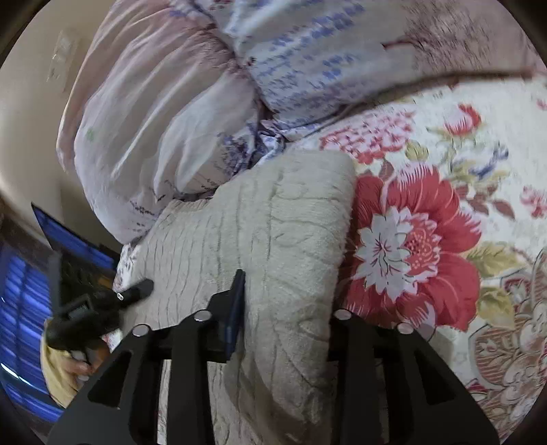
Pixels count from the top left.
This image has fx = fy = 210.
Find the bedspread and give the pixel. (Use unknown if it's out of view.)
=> <444, 171>
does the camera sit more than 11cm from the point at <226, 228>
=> yes
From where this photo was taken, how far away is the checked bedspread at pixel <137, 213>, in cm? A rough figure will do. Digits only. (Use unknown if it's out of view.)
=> unknown
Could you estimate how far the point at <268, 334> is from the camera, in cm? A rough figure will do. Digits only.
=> 8
